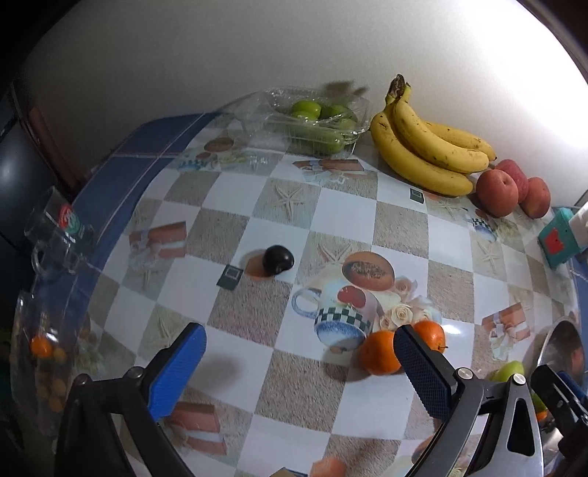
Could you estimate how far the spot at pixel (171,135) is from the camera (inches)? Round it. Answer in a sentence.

The spot at pixel (171,135) has a depth from the camera of 14 inches.

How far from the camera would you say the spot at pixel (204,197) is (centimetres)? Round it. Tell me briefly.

The depth of the spot at pixel (204,197) is 26 centimetres.

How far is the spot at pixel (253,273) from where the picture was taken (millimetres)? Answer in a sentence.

The spot at pixel (253,273) appears at a camera distance of 213 millimetres.

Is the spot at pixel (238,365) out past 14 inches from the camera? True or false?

False.

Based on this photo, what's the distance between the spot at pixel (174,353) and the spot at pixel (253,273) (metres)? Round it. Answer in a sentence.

A straight line from the spot at pixel (174,353) to the spot at pixel (253,273) would be 0.14 metres long.

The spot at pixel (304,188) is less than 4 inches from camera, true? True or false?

False.

